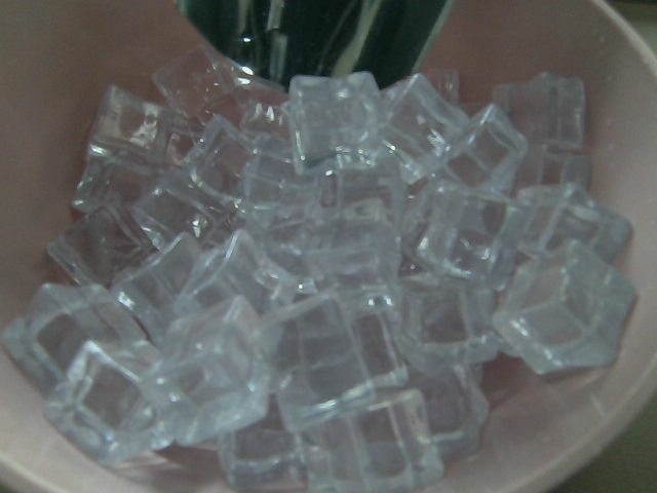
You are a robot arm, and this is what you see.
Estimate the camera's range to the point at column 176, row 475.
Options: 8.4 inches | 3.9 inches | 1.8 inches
3.9 inches
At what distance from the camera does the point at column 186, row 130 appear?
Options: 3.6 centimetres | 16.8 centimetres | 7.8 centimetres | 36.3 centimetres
16.8 centimetres
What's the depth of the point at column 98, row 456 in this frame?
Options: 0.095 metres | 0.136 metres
0.095 metres
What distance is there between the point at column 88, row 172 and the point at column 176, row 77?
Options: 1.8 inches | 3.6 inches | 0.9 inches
1.8 inches
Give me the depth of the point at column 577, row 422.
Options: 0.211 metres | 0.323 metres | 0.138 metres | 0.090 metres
0.090 metres
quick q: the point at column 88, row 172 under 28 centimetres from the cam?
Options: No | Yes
Yes
